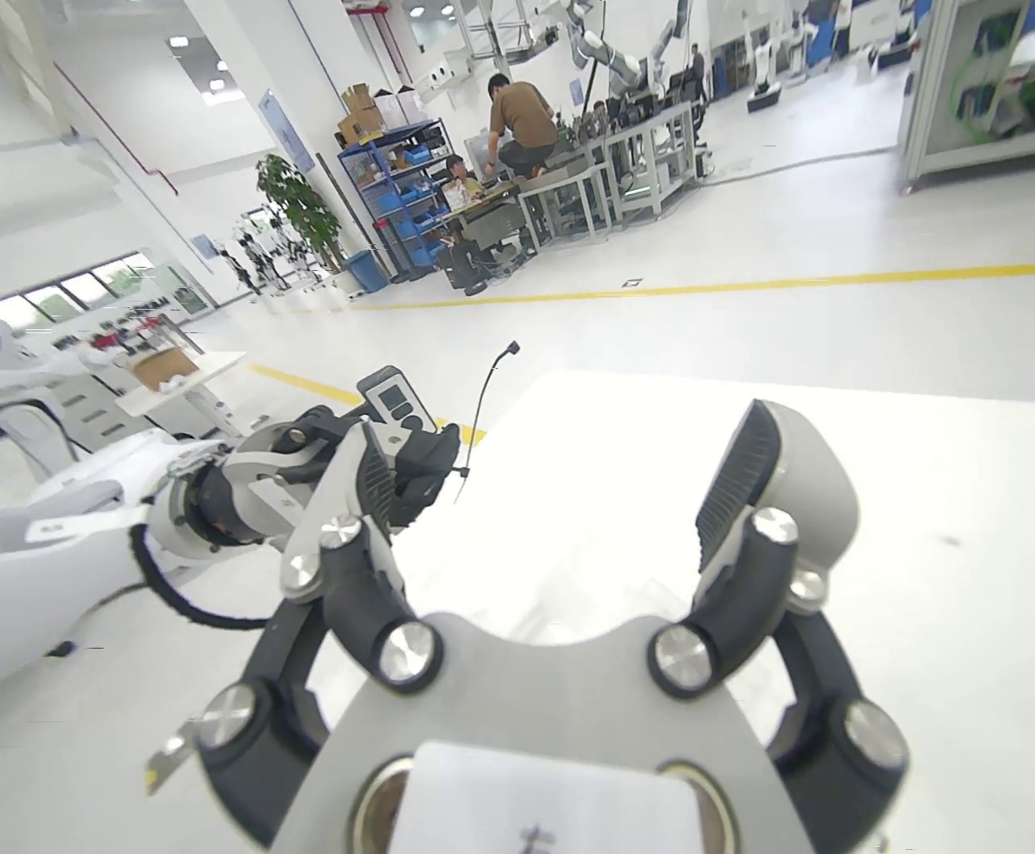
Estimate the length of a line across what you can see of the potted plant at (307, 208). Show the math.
Physical size ≈ 51.2 cm
Opposite edges: (291, 223), (321, 198)
Apparent size = sqrt((321 - 291)^2 + (223 - 198)^2) = 39 px
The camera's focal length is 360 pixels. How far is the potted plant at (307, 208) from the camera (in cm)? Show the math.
Depth = focal length * physical size / apparent size = 360 * 51.2 / 39 = 472.6 cm
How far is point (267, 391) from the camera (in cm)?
319.1
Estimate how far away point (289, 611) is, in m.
0.07
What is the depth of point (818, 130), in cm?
387.5
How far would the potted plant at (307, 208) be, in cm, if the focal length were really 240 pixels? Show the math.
Depth = focal length * physical size / apparent size = 240 * 51.2 / 39 = 315.1 cm
